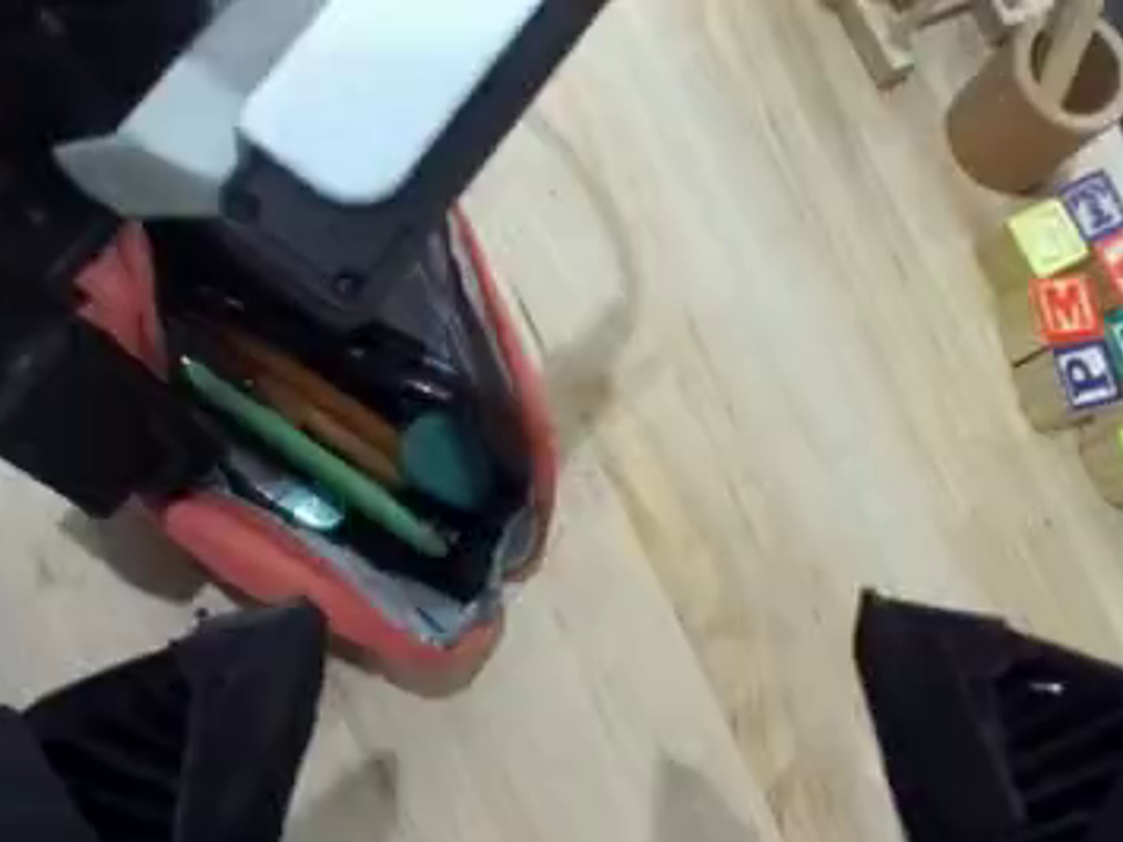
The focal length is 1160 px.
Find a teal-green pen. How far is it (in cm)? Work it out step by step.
Position in the image: (302, 454)
Endpoints: (184, 370), (445, 553)
Apparent size = sqrt((445 - 184)**2 + (553 - 370)**2) = 319 px
Physical size ~ 11.2 cm
Distance = focal length * physical size / apparent size = 1160 * 11.2 / 319 = 40.7 cm
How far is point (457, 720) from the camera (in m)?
0.449
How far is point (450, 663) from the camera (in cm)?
38.8
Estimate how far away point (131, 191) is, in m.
0.238
